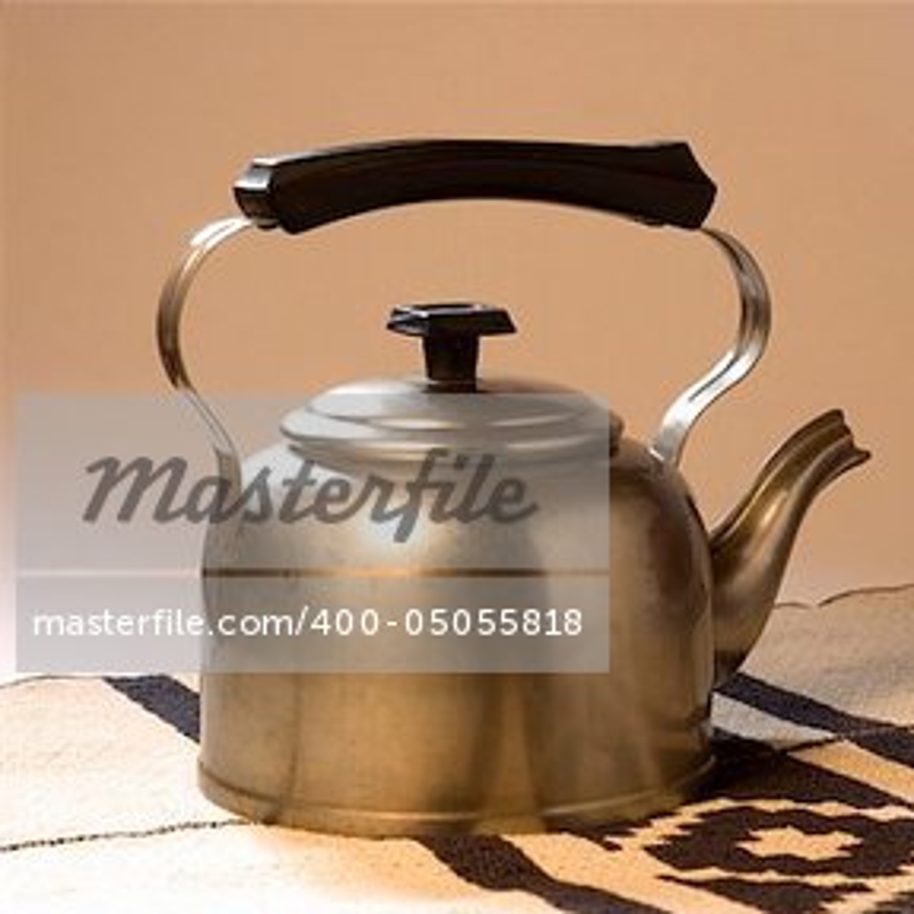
> larger object among the black kettle handle and the kettle lid?
The black kettle handle.
> Not the length, the width: how wide is the stainless steel kettle?
Close to 21 cm.
> In this picture, how far from the camera is the kettle lid?
It's about 152 cm away.
> Need to know how long the curved metal handle bracket at (664, 433) is before moving on.
Roughly 19 cm at its longest.
> At what distance from the camera does the stainless steel kettle appear?
Close to 152 cm.
